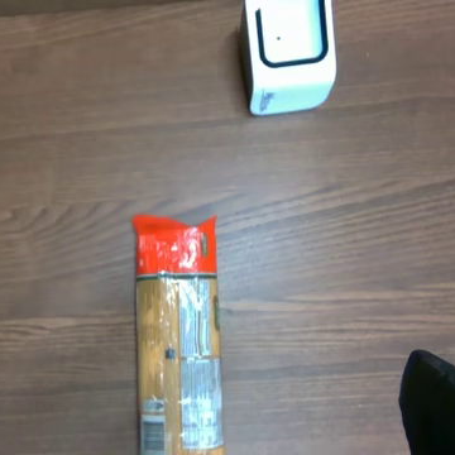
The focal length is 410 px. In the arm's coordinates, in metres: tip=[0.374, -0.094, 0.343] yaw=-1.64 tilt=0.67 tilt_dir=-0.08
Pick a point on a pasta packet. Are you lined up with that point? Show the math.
Pasta packet: at (180, 341)
Spot straight below the gripper: (175, 332)
Offset right in the image ≈ 0.006 m
Offset up in the image ≈ -0.009 m
Image right, in the arm's axes = (cos(yaw), sin(yaw)) = (cos(-1.64), sin(-1.64)) = (-0.069, -0.998)
Image up, in the arm's axes = (-sin(yaw), cos(yaw)) = (0.998, -0.069)
Move = offset right × image right + offset up × image up = 0.006 × (-0.069, -0.998) + (-0.009) × (0.998, -0.069) = (-0.009, -0.005) m
Goal = tip + move = (0.374, -0.094) + (-0.009, -0.005) = (0.365, -0.099) m
Length of the move = √((-0.009)² + (-0.005)²) = 0.010 m
Lined up (within 0.02 m)? 0.010 < 0.02, so yes
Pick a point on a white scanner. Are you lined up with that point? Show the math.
White scanner: at (290, 53)
Spot straight below the gripper: (175, 332)
Offset right in the image ≈ 0.117 m
Offset up in the image ≈ 0.286 m
Image right, in the arm's axes = (cos(yaw), sin(yaw)) = (cos(-1.64), sin(-1.64)) = (-0.069, -0.998)
Image up, in the arm's axes = (-sin(yaw), cos(yaw)) = (0.998, -0.069)
Move = offset right × image right + offset up × image up = 0.117 × (-0.069, -0.998) + 0.286 × (0.998, -0.069) = (0.277, -0.137) m
Goal = tip + move = (0.374, -0.094) + (0.277, -0.137) = (0.651, -0.231) m
Length of the move = √(0.277² + (-0.137)²) = 0.309 m
Lined up (within 0.02 m)? 0.309 ≥ 0.02, so no
